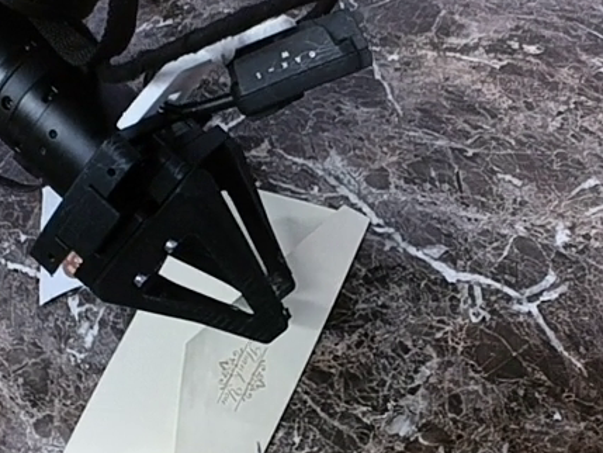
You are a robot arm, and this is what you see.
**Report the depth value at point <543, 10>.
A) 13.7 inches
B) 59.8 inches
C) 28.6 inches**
A) 13.7 inches

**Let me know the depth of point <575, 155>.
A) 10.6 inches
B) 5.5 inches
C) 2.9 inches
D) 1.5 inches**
A) 10.6 inches

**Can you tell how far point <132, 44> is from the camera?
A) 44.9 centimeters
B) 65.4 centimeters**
A) 44.9 centimeters

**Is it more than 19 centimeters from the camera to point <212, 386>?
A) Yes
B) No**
A) Yes

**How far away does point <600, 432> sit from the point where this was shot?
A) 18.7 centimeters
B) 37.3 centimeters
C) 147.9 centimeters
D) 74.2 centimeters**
A) 18.7 centimeters

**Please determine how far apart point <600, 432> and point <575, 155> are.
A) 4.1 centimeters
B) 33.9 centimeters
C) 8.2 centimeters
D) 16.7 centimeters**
D) 16.7 centimeters

